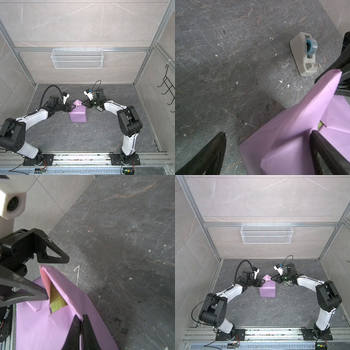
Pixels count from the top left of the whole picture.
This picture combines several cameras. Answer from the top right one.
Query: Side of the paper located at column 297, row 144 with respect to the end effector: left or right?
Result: Confirmed: right.
